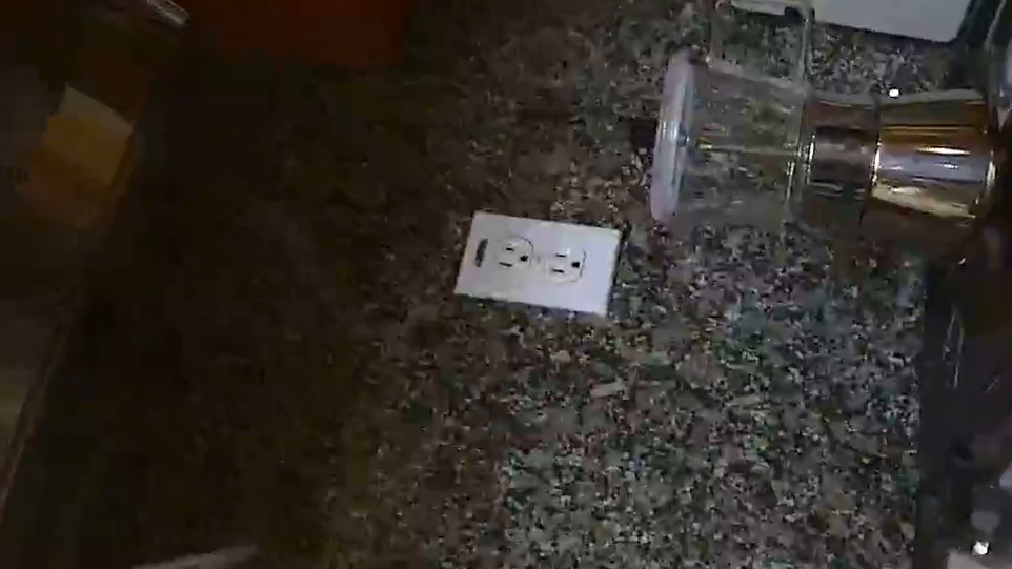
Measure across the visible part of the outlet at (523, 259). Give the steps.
Actual size ≈ 11.3 cm
Edge pixels: (463, 251), (612, 273)
Apparent size = √((612 - 463)² + (273 - 251)²) = 151 px
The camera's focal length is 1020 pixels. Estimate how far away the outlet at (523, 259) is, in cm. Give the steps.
Distance from the camera = focal length · actual size / apparent size = 1020 · 11.3 / 151 = 76.3 cm
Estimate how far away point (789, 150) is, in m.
0.565
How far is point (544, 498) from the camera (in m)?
0.681
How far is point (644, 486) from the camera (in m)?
0.682
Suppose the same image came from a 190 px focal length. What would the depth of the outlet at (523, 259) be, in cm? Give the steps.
Distance from the camera = focal length · actual size / apparent size = 190 · 11.3 / 151 = 14.2 cm
